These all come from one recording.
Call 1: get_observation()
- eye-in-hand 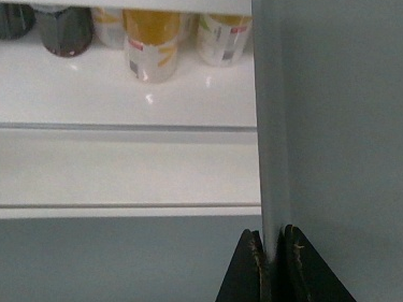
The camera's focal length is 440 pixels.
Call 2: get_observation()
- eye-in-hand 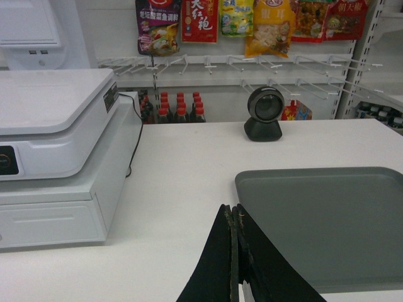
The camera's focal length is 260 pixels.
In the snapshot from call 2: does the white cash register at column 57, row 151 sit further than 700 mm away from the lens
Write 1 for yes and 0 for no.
0
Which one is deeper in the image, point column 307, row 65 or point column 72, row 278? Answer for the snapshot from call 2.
point column 307, row 65
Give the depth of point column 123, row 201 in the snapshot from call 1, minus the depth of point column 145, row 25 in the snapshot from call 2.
-183 mm
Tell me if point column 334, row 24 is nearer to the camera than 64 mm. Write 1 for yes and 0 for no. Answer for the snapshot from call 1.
0
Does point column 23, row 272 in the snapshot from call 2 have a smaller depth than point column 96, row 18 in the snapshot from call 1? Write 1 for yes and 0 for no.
1
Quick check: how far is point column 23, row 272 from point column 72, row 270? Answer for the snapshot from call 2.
about 65 mm
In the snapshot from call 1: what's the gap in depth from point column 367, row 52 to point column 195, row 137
about 455 mm
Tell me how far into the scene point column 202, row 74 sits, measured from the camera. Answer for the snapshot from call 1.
about 571 mm
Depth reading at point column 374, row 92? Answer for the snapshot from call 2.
about 1089 mm
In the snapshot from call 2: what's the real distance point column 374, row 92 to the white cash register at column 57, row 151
about 1221 mm
